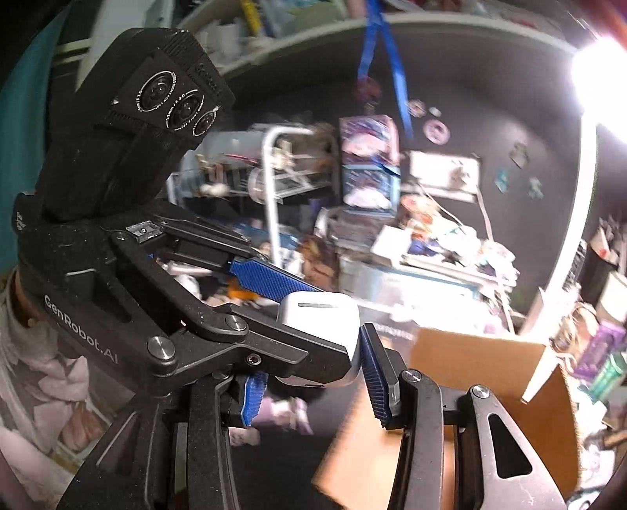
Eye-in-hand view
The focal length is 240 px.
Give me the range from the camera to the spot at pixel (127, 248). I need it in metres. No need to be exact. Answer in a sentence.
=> The spot at pixel (127, 248) appears at a camera distance of 0.07 m.
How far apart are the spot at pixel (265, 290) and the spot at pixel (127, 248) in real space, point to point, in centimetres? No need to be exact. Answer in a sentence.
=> The Euclidean distance from the spot at pixel (265, 290) to the spot at pixel (127, 248) measures 8 cm.
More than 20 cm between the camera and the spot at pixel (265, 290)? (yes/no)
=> no
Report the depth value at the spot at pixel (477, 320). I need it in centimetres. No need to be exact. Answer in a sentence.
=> The distance from the camera to the spot at pixel (477, 320) is 30 cm.
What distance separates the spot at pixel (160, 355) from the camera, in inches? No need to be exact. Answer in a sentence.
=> The spot at pixel (160, 355) has a depth from the camera of 2 in.
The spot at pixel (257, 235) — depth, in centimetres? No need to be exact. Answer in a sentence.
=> From where the picture was taken, the spot at pixel (257, 235) is about 51 cm away.
